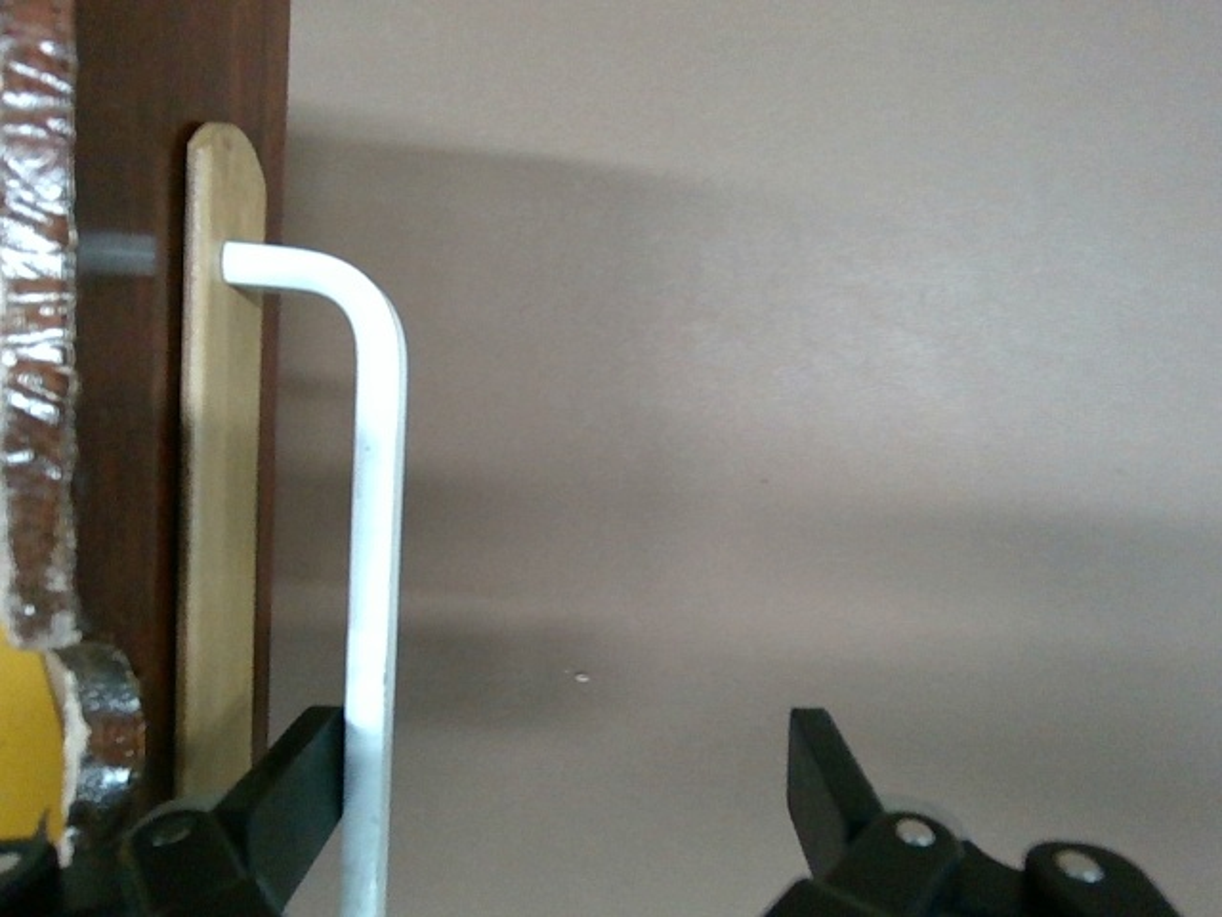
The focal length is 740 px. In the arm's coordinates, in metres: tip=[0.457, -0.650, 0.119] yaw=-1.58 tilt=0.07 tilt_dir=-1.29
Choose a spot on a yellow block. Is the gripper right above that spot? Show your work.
Yellow block: pixel (31, 736)
Where the gripper would land: (568, 603)
Gap right in the picture ≈ -0.112 m
Gap up in the picture ≈ 0.009 m (as if seen from straight overhead; perspective puts the point's pixel below the landing spot)
Picture right, in the arm's axes = (cos(yaw), sin(yaw)) = (cos(-1.58), sin(-1.58)) = (-0.009, -1.000)
Picture up, in the arm's axes = (-sin(yaw), cos(yaw)) = (1.000, -0.009)
Move = gap right * picture right + gap up * picture up = -0.112 * (-0.009, -1.000) + 0.009 * (1.000, -0.009) = (0.010, 0.112) m
Target = tip + move = (0.457, -0.650) + (0.010, 0.112) = (0.467, -0.538) m
Length of the move = sqrt(0.010^2 + 0.112^2) = 0.112 m
Lined up (within 0.02 m)? 0.112 >= 0.02, so no
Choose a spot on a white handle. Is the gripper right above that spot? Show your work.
White handle: pixel (256, 266)
Where the gripper would land: (568, 603)
Gap right in the picture ≈ -0.056 m
Gap up in the picture ≈ 0.102 m
Picture right, in the arm's axes = (cos(yaw), sin(yaw)) = (cos(-1.58), sin(-1.58)) = (-0.009, -1.000)
Picture up, in the arm's axes = (-sin(yaw), cos(yaw)) = (1.000, -0.009)
Move = gap right * picture right + gap up * picture up = -0.056 * (-0.009, -1.000) + 0.102 * (1.000, -0.009) = (0.103, 0.055) m
Target = tip + move = (0.457, -0.650) + (0.103, 0.055) = (0.560, -0.595) m
Length of the move = sqrt(0.103^2 + 0.055^2) = 0.117 m
Lined up (within 0.02 m)? 0.117 >= 0.02, so no
